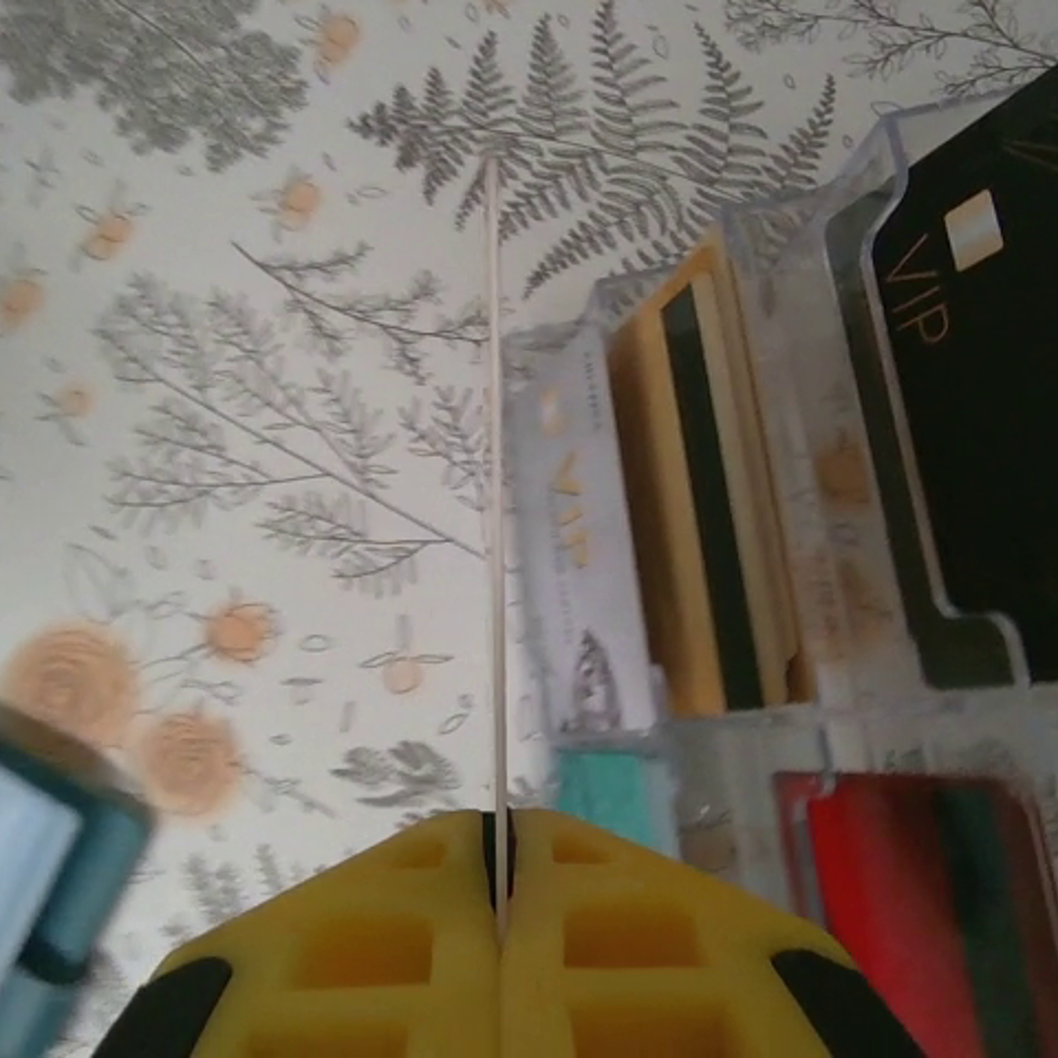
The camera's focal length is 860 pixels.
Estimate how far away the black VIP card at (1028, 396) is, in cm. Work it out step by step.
Real span ≈ 8.9 cm
Endpoints: (1028, 87), (1028, 662)
Span in the image = 662 - 87 = 575 px
Distance = focal length × real span / span in the image = 860 × 8.9 / 575 = 13.3 cm
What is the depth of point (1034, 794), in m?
0.126
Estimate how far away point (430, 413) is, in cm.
24.6
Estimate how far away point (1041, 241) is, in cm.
13.1
